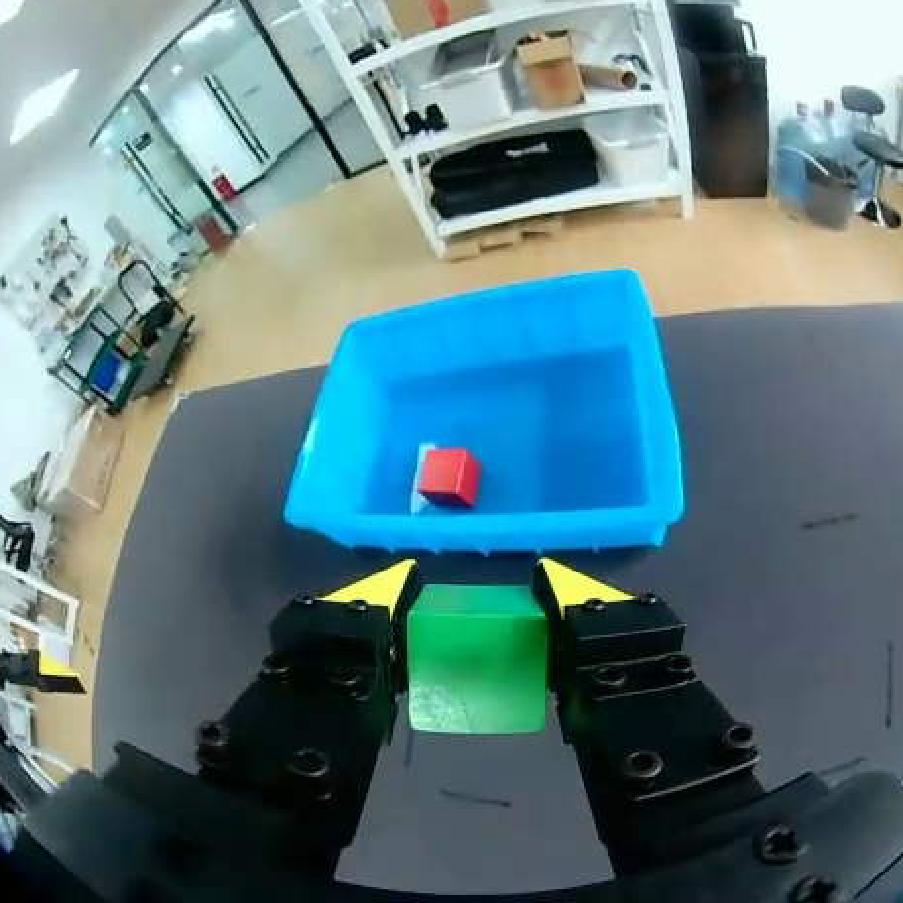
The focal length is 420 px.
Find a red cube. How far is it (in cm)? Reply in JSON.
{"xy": [449, 469], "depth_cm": 26.1}
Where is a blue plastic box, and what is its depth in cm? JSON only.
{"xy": [541, 376], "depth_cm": 31.6}
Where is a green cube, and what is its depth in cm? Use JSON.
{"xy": [477, 636], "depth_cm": 8.5}
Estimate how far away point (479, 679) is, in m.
0.08
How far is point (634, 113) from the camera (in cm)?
132.2
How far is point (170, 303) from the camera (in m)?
2.33
